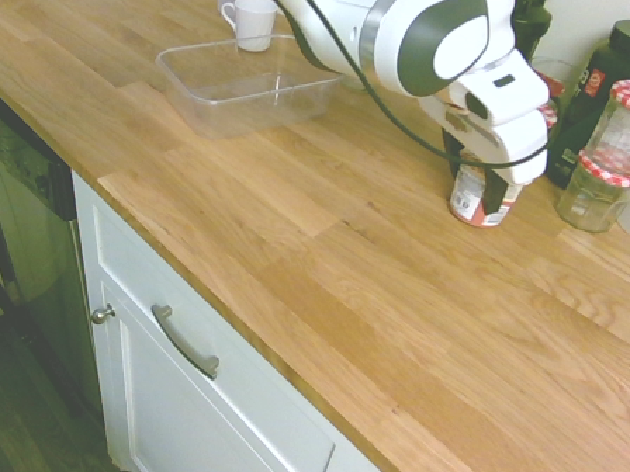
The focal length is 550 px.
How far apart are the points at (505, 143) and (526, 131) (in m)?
0.022
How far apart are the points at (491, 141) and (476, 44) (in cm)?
13.5
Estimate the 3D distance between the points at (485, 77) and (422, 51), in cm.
12.3
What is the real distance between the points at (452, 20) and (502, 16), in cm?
9.3
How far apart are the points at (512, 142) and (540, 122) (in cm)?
3.3
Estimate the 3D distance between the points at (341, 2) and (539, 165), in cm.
25.6
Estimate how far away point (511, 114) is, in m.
0.521
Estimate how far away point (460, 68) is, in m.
0.479
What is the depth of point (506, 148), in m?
0.537
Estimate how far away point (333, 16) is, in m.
0.518
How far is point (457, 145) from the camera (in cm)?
68.9
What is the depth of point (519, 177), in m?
0.552
